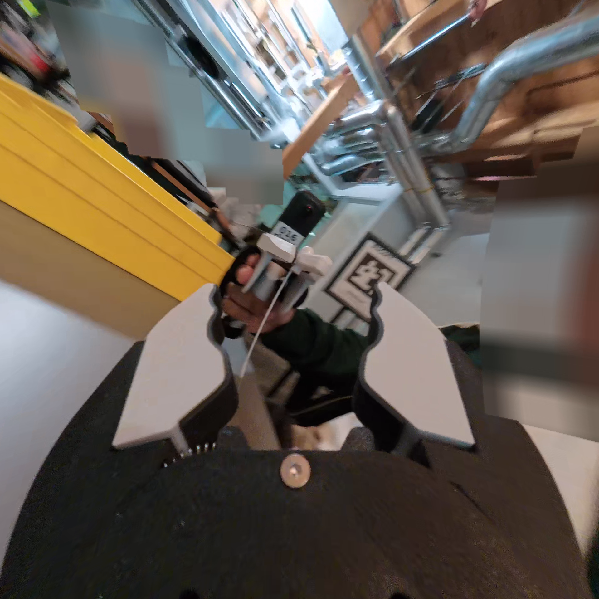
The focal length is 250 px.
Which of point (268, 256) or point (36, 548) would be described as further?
point (268, 256)

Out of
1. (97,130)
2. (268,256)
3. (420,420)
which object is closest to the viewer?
(420,420)

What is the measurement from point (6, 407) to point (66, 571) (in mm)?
137

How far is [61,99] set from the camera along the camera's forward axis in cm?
304.9

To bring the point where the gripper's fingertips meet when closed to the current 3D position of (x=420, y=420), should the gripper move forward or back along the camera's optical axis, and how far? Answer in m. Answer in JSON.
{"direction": "back", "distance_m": 0.082}

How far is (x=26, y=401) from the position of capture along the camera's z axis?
0.133m

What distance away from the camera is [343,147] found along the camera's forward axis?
3269 mm

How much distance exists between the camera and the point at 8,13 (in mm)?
2502

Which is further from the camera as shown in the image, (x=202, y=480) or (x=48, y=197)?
(x=48, y=197)

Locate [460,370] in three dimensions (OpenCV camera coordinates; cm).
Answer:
(4.9, 2.1, 7.5)

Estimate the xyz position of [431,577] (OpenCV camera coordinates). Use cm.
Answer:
(2.0, 4.2, 3.8)

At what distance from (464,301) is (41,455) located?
3.005 m

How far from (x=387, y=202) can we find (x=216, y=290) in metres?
3.566

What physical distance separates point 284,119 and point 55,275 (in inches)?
199.87

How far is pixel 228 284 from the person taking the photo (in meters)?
0.282

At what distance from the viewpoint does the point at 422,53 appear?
256.3 centimetres

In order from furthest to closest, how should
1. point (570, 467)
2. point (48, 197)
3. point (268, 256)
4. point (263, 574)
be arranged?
point (48, 197)
point (570, 467)
point (268, 256)
point (263, 574)

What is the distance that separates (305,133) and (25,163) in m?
2.974

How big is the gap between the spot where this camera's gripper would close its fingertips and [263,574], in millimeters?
118

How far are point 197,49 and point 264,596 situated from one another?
140.52 inches

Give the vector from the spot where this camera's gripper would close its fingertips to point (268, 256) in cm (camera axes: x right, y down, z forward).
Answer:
(-2.5, -2.8, 7.3)

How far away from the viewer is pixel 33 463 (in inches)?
4.50

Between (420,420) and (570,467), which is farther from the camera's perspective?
(570,467)

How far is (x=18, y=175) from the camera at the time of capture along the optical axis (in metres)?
0.256

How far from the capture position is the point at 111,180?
0.917 feet

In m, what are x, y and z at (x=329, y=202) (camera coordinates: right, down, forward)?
(0.581, -1.876, 4.851)

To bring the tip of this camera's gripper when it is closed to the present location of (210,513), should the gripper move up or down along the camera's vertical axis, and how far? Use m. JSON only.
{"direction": "down", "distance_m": 0.047}
